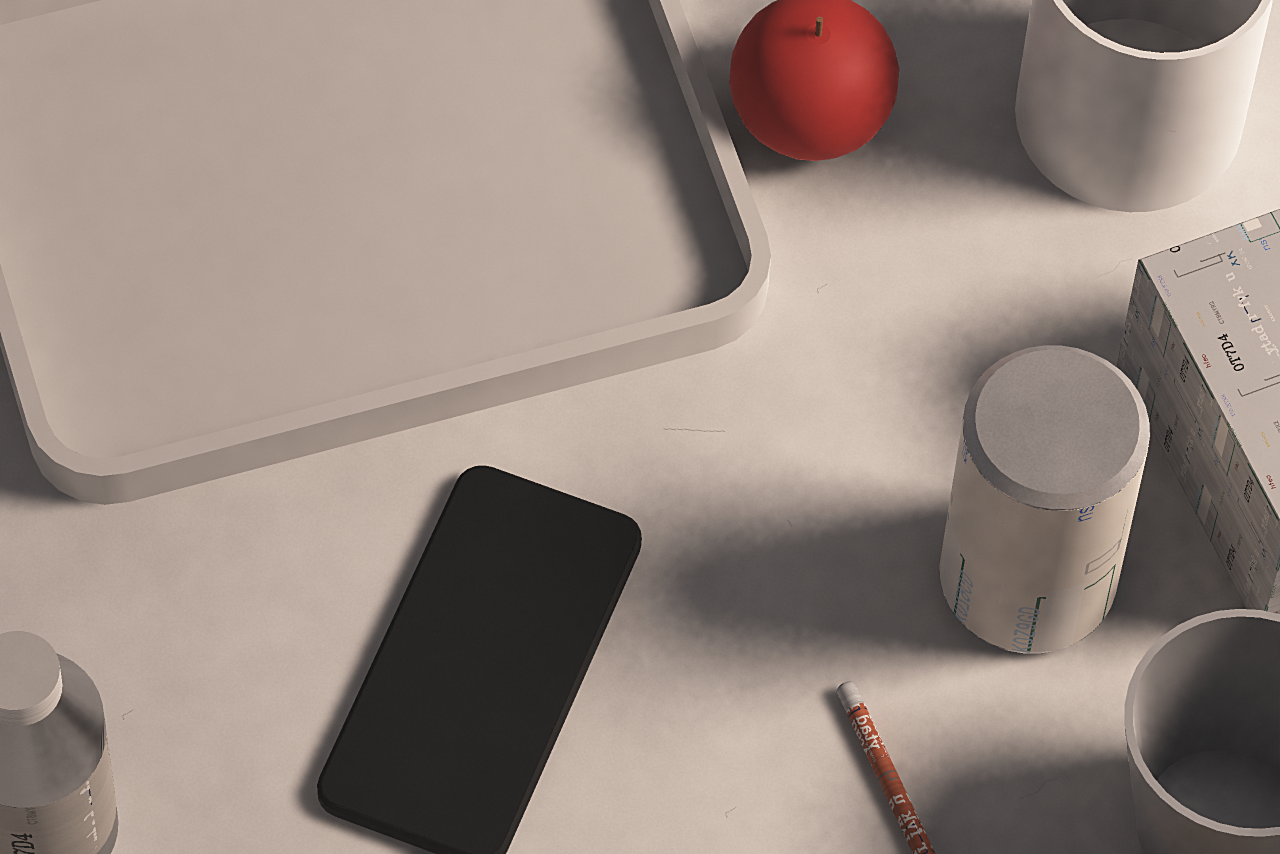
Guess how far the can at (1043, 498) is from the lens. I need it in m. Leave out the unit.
1.94
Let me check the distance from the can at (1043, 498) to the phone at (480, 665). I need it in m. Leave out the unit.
0.23
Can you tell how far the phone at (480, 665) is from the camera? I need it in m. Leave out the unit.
2.03
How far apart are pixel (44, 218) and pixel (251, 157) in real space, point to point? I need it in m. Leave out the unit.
0.08
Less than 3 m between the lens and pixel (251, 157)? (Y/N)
Y
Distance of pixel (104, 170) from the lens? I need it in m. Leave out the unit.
2.13
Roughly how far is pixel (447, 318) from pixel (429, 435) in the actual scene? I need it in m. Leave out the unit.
0.05
